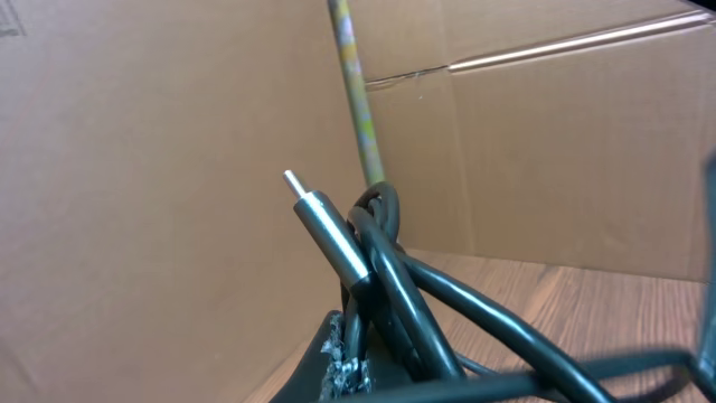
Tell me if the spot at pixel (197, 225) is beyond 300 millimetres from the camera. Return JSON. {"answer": true}
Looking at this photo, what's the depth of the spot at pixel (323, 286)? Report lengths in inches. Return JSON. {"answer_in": 31.1}
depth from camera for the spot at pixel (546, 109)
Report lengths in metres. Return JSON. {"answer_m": 0.647}
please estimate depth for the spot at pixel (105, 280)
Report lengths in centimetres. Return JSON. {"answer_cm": 47.1}
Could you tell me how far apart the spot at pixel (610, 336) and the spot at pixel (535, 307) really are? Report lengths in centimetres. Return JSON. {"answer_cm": 12.4}
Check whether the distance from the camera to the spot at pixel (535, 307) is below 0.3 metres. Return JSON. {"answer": false}
